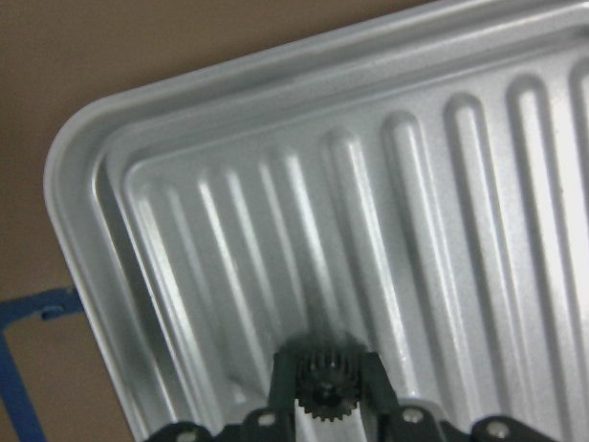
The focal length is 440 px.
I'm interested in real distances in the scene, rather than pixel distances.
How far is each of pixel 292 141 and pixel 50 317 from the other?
0.103 meters

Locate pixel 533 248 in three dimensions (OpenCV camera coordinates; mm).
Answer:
(80, 9, 150)

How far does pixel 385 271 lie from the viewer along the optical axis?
0.151m

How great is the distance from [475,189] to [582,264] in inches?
1.84

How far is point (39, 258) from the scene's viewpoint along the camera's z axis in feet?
0.492

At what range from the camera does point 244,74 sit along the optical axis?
5.27 inches

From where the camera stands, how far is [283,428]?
0.109 metres

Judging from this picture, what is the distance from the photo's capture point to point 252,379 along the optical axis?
158 mm

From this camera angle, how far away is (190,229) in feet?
0.482

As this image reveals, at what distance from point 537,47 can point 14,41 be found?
0.532 feet

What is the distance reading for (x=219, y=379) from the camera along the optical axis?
0.516ft

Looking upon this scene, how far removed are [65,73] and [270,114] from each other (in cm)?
6.5

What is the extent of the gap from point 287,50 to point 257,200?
0.154ft

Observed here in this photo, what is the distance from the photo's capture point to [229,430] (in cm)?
10.8

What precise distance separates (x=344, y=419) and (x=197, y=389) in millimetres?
54

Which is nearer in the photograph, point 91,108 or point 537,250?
point 91,108

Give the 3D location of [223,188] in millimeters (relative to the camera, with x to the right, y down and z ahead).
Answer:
(-23, -10, 145)

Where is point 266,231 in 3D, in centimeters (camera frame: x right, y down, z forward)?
(-0.9, 0.3, 14.8)

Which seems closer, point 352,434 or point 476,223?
point 352,434

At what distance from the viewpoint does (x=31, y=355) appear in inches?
6.16

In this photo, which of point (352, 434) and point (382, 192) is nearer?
point (352, 434)
